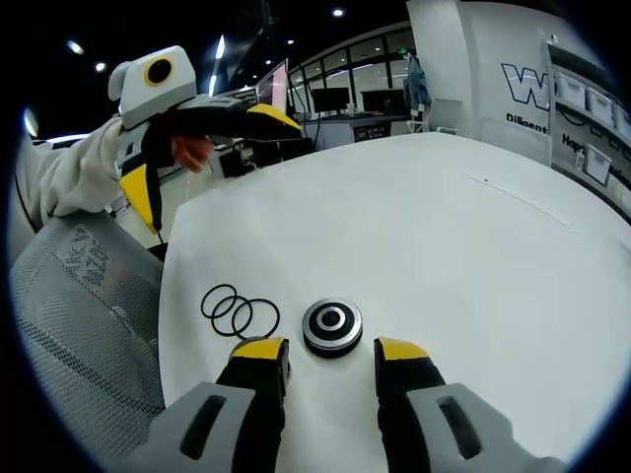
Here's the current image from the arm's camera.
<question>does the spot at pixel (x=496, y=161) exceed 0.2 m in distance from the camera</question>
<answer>yes</answer>
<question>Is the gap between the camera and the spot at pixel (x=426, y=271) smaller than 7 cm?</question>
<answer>no</answer>
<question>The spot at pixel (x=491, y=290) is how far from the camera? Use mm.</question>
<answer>141 mm</answer>
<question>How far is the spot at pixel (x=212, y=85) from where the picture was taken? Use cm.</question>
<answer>337.0 cm</answer>
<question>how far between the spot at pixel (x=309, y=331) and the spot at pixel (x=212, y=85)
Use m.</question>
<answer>5.651 m</answer>
